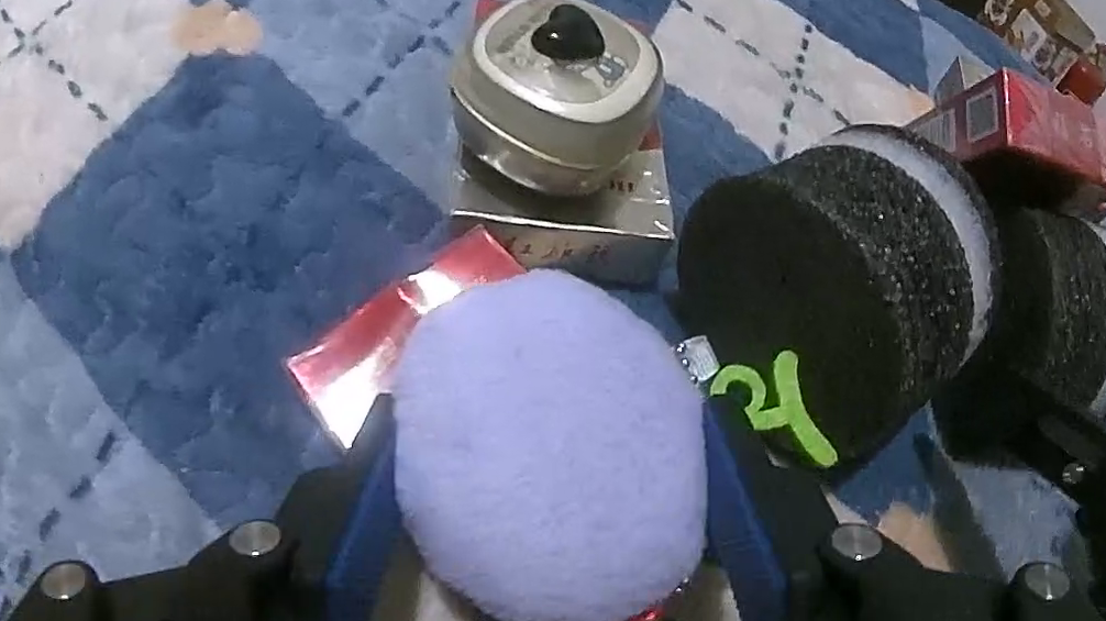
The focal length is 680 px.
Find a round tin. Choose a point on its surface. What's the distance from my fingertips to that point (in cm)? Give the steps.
Where the fingertips would meet: at (553, 414), depth: about 13.1 cm
Round tin: at (555, 100), depth: about 13.8 cm
Forward = object depth - fingertip depth = 13.8 - 13.1 = 0.7 cm
Right of the fingertips: about 0.1 cm
Down from the fingertips: about -6.3 cm
Distance = sqrt(forward^2 + right^2 + down^2) = sqrt(0.7^2 + 0.1^2 + (-6.3)^2) = 6.3 cm
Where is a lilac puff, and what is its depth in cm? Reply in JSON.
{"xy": [550, 452], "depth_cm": 9.3}
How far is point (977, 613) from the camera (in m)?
0.06
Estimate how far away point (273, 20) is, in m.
0.20
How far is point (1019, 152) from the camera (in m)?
0.14
